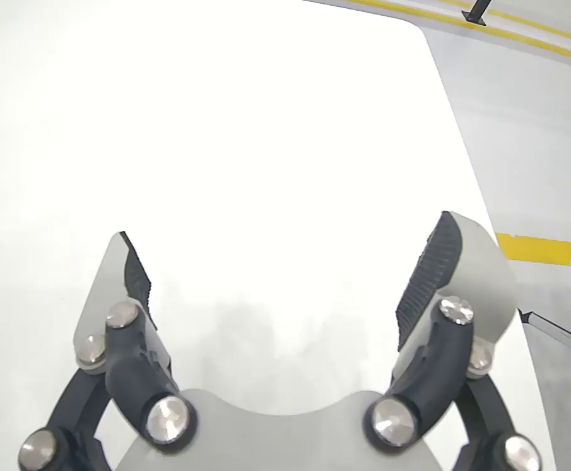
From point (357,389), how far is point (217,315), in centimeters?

Approx. 9.2 centimeters

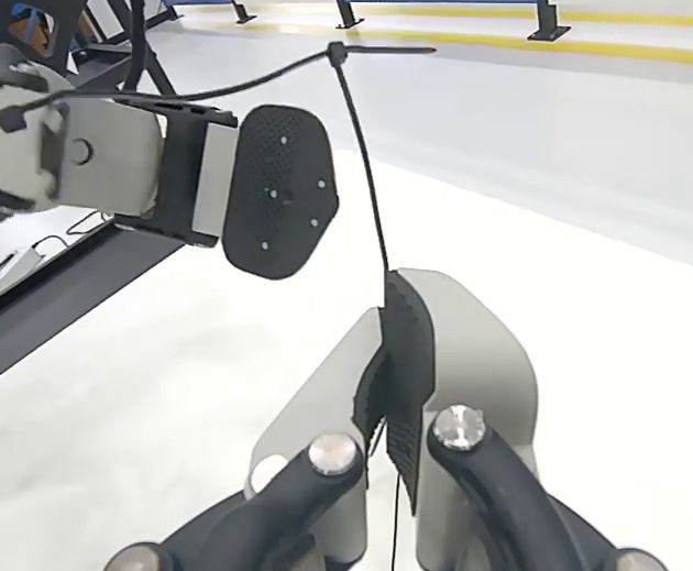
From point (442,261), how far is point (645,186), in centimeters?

Approx. 88.9 centimeters

